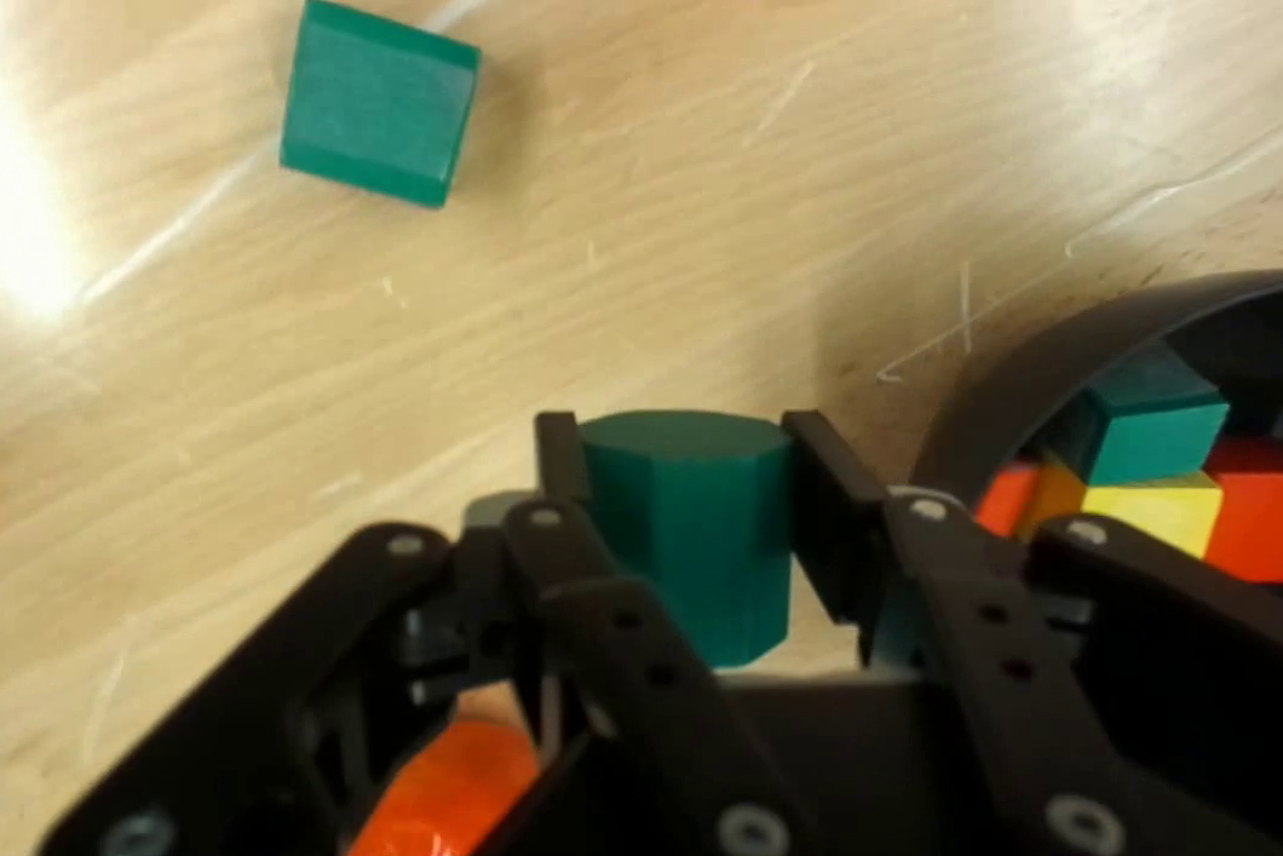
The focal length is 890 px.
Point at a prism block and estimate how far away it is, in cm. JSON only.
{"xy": [1131, 434], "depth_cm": 23.0}
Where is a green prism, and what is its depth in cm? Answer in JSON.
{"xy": [383, 80], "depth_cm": 19.4}
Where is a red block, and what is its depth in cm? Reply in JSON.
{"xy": [1265, 476], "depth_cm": 24.5}
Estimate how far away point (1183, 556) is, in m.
0.115
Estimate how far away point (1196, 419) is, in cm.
22.9
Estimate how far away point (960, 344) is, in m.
0.258
